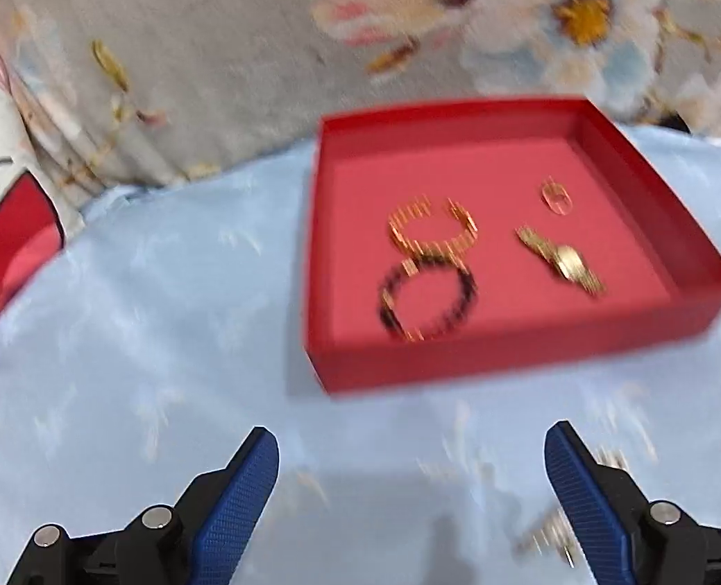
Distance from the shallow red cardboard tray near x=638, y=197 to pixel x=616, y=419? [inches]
Looks like 7.2 in.
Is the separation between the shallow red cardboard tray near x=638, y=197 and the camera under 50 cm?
yep
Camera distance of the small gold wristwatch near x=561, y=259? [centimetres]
It's roughly 25.2 cm from the lens.
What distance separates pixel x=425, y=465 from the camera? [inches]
The camera is 7.3 in from pixel x=425, y=465.
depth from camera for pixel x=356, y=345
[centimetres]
Its depth is about 18.7 cm.
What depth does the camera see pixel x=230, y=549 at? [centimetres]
Pixel x=230, y=549 sits about 7.7 cm away.
